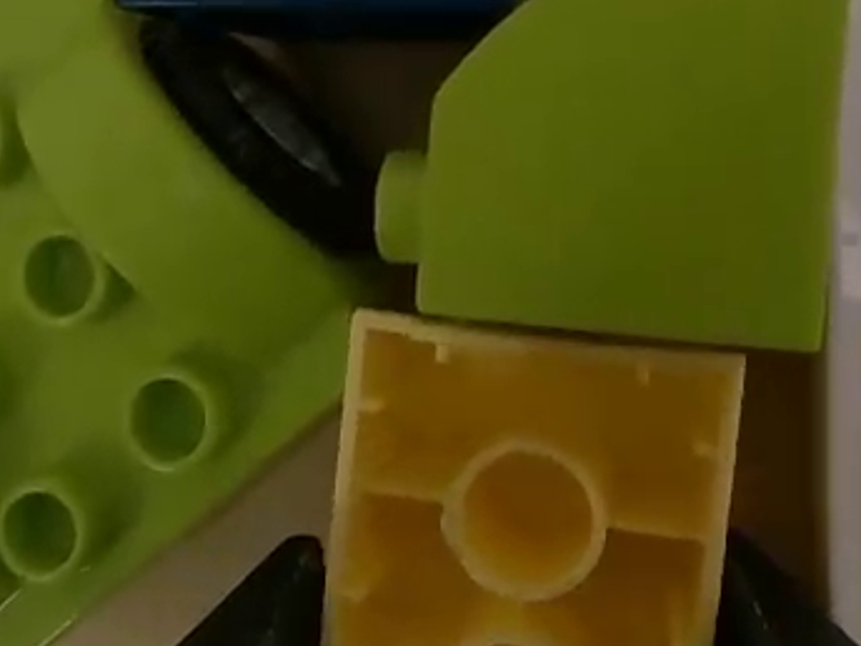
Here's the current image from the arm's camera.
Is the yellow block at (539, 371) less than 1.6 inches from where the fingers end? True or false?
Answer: True.
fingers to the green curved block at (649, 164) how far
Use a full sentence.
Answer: The Euclidean distance from the gripper fingertips to the green curved block at (649, 164) is 4.7 centimeters.
